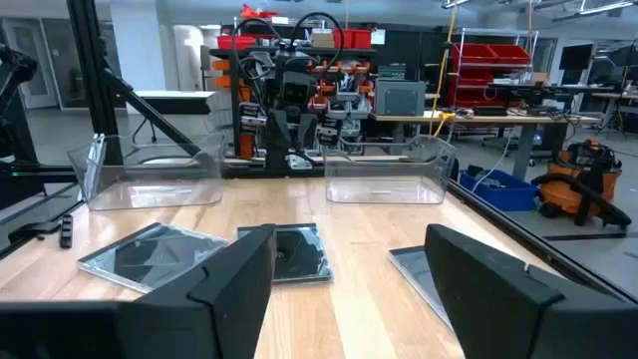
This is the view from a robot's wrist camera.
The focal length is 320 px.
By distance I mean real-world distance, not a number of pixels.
The spot at (411, 177) lies at a distance from the spot at (267, 163) of about 32.3 centimeters.
The spot at (171, 262) lies at a distance from the spot at (479, 208) of about 51.9 centimeters.
The spot at (459, 236) lies at a distance from the spot at (424, 233) of about 43.8 centimeters.
The camera is separated from the spot at (171, 262) by 41.5 centimeters.
The spot at (459, 236) lies at roughly 9.4 centimeters from the camera.
Between the spot at (589, 277) and the spot at (479, 208), the more distant from the lens is the spot at (479, 208).
